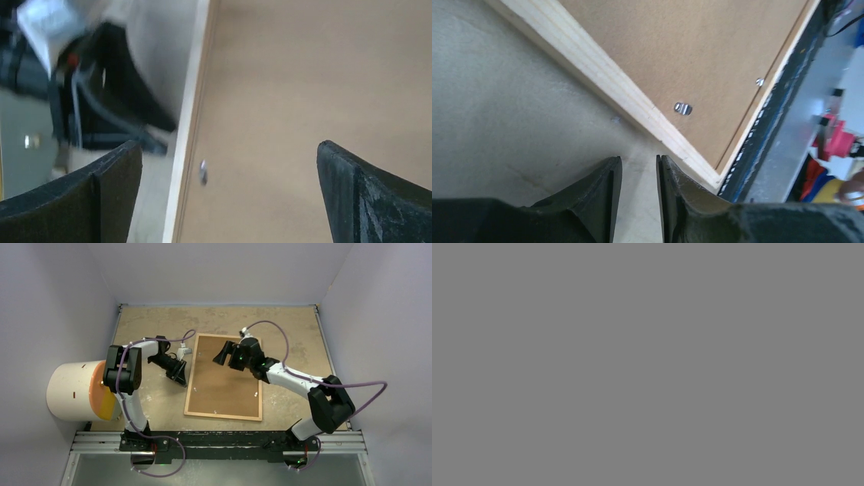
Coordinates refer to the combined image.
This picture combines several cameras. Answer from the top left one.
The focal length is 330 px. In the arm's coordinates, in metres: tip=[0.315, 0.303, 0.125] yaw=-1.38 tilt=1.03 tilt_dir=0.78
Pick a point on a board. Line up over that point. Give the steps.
Board: at (376, 39)
Going straight down, the gripper lands at: (340, 122)
Error right in the image ≈ 0.023 m
Error up in the image ≈ 0.056 m
Image right, in the arm's axes = (cos(yaw), sin(yaw)) = (cos(-1.38), sin(-1.38)) = (0.190, -0.982)
Image up, in the arm's axes = (-sin(yaw), cos(yaw)) = (0.982, 0.190)
Move = error right * image right + error up * image up = 0.023 * (0.190, -0.982) + 0.056 * (0.982, 0.190) = (0.059, -0.012) m
Goal = tip + move = (0.315, 0.303) + (0.059, -0.012) = (0.374, 0.291) m
Length of the move = sqrt(0.059^2 + (-0.012)^2) = 0.060 m
Lined up before the move (within 0.02 m)? 0.060 >= 0.02, so no
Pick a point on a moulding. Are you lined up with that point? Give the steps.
Moulding: at (197, 70)
Going straight down, the gripper lands at: (340, 122)
Error right in the image ≈ -0.134 m
Error up in the image ≈ 0.039 m
Image right, in the arm's axes = (cos(yaw), sin(yaw)) = (cos(-1.38), sin(-1.38)) = (0.190, -0.982)
Image up, in the arm's axes = (-sin(yaw), cos(yaw)) = (0.982, 0.190)
Move = error right * image right + error up * image up = -0.134 * (0.190, -0.982) + 0.039 * (0.982, 0.190) = (0.013, 0.139) m
Goal = tip + move = (0.315, 0.303) + (0.013, 0.139) = (0.328, 0.442) m
Length of the move = sqrt(0.013^2 + 0.139^2) = 0.140 m
Lined up (within 0.02 m)? 0.140 >= 0.02, so no
